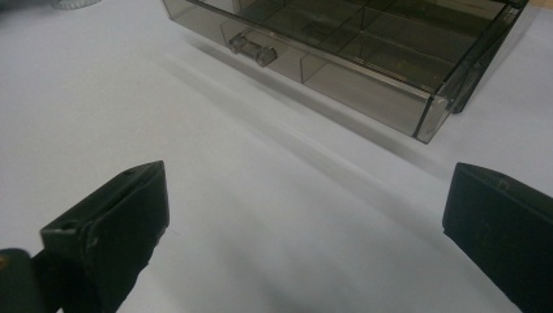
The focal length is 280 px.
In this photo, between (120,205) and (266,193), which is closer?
(120,205)

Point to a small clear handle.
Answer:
(252, 46)

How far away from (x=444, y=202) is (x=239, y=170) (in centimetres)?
11.9

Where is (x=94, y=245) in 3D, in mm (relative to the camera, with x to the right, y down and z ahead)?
(-36, 18, 57)

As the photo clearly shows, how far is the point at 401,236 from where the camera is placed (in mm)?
146

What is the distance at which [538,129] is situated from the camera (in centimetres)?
17.8

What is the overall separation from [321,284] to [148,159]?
136 mm

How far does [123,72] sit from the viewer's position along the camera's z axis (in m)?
0.255

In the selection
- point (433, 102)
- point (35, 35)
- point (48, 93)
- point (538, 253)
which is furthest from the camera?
point (35, 35)

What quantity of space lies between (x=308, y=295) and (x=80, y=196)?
151 millimetres

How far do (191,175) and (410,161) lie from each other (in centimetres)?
13.7

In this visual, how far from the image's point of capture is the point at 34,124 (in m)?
0.223

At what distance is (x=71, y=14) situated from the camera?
1.106 feet

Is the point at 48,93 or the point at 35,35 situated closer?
the point at 48,93

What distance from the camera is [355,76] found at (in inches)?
5.64

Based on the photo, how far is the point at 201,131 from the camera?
203 millimetres

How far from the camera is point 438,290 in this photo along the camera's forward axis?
5.10 inches

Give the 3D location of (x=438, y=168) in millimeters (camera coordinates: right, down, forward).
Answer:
(97, 7, 168)

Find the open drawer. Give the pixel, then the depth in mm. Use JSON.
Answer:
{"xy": [365, 72], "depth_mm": 138}
